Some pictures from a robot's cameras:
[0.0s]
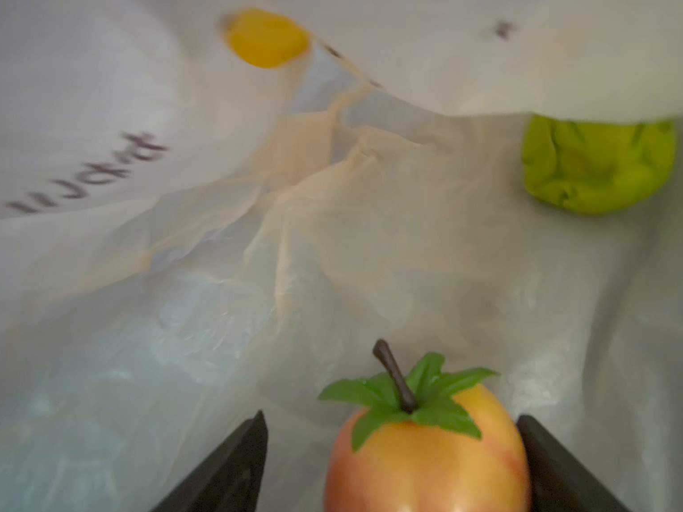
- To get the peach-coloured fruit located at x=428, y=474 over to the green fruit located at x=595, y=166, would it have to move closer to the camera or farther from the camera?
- Farther.
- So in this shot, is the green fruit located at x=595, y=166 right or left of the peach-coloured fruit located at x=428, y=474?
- Right.
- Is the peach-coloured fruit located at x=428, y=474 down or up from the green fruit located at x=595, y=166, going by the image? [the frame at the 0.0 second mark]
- Down.
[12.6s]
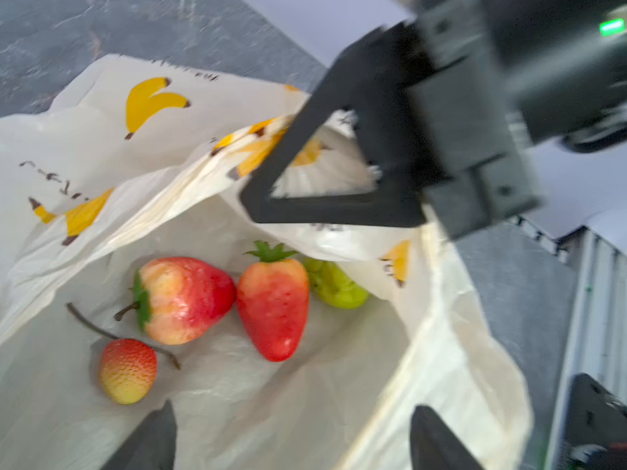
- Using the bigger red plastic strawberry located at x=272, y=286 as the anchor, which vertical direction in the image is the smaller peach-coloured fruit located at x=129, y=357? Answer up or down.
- Down.
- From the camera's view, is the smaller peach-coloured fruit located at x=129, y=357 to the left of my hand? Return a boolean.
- True
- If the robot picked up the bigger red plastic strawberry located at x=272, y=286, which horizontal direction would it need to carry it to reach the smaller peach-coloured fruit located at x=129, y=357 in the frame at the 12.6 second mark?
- Left.
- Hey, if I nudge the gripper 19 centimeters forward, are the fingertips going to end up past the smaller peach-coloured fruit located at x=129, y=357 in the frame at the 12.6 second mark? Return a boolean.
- True
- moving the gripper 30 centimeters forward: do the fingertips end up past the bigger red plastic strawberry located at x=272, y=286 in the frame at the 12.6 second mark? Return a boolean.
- True
